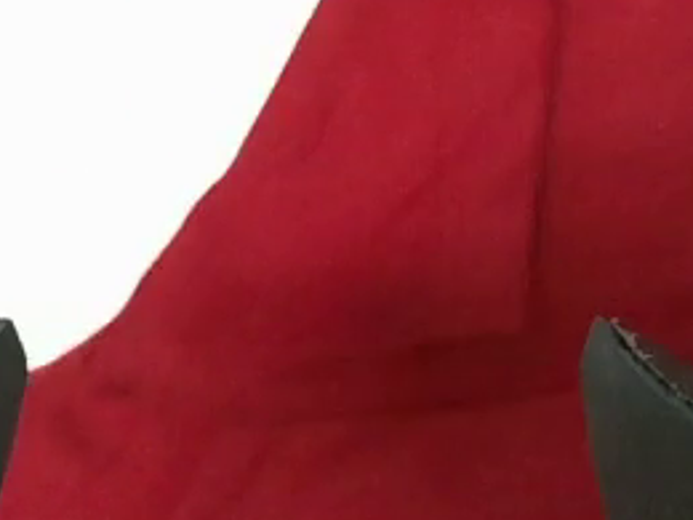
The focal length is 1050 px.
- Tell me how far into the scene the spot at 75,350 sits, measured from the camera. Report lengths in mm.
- around 268 millimeters
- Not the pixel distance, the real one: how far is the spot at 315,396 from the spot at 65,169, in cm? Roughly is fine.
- around 8 centimeters
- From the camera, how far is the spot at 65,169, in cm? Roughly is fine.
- around 26 centimeters
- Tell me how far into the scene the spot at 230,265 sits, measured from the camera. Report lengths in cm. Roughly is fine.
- around 25 centimeters
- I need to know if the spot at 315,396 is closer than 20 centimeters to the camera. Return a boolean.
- false
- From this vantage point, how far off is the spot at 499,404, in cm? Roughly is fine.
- around 24 centimeters
